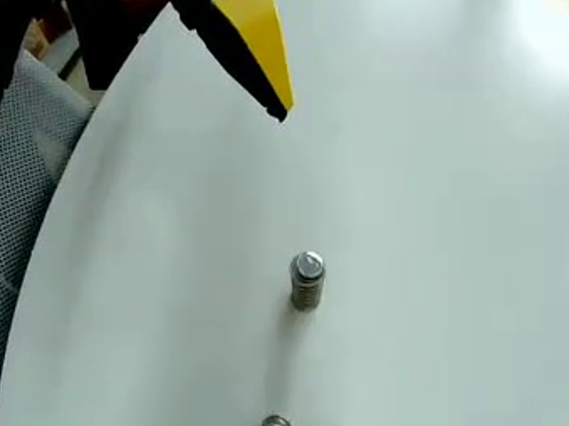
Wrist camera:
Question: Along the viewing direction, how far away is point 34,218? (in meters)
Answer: 0.246 meters

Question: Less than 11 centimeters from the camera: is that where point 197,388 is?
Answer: no

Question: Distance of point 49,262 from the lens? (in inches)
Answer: 8.4 inches

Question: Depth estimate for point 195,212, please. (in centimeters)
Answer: 22.8 centimeters

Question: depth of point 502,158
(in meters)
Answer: 0.249 meters

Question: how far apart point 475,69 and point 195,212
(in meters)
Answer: 0.298 meters

